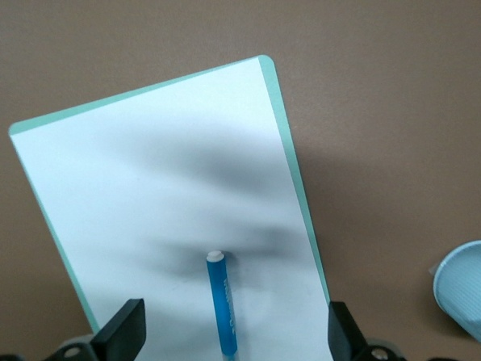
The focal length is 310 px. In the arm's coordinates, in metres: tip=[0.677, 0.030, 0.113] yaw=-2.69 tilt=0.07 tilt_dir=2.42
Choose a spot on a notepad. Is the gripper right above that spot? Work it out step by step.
Notepad: pixel (155, 177)
Where the gripper would land: (243, 240)
Offset right in the picture ≈ -0.073 m
Offset up in the picture ≈ 0.058 m
Picture right, in the arm's axes = (cos(yaw), sin(yaw)) = (cos(-2.69), sin(-2.69)) = (-0.900, -0.436)
Picture up, in the arm's axes = (-sin(yaw), cos(yaw)) = (0.436, -0.900)
Move = offset right · picture right + offset up · picture up = -0.073 · (-0.900, -0.436) + 0.058 · (0.436, -0.900) = (0.091, -0.020) m
Goal = tip + move = (0.677, 0.030) + (0.091, -0.020) = (0.768, 0.010) m
Length of the move = √(0.091² + (-0.020)²) = 0.093 m
Lined up (within 0.02 m)? 0.093 ≥ 0.02, so no
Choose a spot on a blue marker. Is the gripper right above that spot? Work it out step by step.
Blue marker: pixel (215, 262)
Where the gripper would land: (243, 240)
Offset right in the picture ≈ -0.024 m
Offset up in the picture ≈ -0.014 m
Picture right, in the arm's axes = (cos(yaw), sin(yaw)) = (cos(-2.69), sin(-2.69)) = (-0.900, -0.436)
Picture up, in the arm's axes = (-sin(yaw), cos(yaw)) = (0.436, -0.900)
Move = offset right · picture right + offset up · picture up = -0.024 · (-0.900, -0.436) + (-0.014) · (0.436, -0.900) = (0.015, 0.023) m
Goal = tip + move = (0.677, 0.030) + (0.015, 0.023) = (0.692, 0.053) m
Length of the move = √(0.015² + 0.023²) = 0.027 m
Lined up (within 0.02 m)? 0.027 ≥ 0.02, so no
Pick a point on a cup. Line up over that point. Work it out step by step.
Cup: pixel (476, 276)
Where the gripper would land: (243, 240)
Offset right in the picture ≈ 0.188 m
Offset up in the picture ≈ -0.023 m
Picture right, in the arm's axes = (cos(yaw), sin(yaw)) = (cos(-2.69), sin(-2.69)) = (-0.900, -0.436)
Picture up, in the arm's axes = (-sin(yaw), cos(yaw)) = (0.436, -0.900)
Move = offset right · picture right + offset up · picture up = 0.188 · (-0.900, -0.436) + (-0.023) · (0.436, -0.900) = (-0.179, -0.061) m
Goal = tip + move = (0.677, 0.030) + (-0.179, -0.061) = (0.498, -0.031) m
Length of the move = √((-0.179)² + (-0.061)²) = 0.189 m
Lined up already (within 0.02 m)? 0.189 ≥ 0.02, so no
